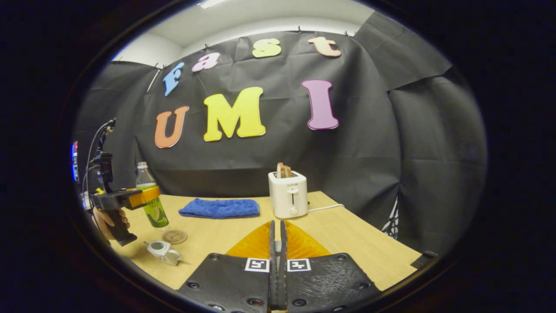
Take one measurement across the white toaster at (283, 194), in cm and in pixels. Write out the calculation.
Real size ≈ 12.3 cm
Edges: (270, 195), (306, 193)
Size in the image = √((306 − 270)² + (195 − 193)²) = 36 px
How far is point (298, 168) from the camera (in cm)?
67.1
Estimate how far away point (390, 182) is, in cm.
54.6
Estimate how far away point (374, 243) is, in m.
0.224
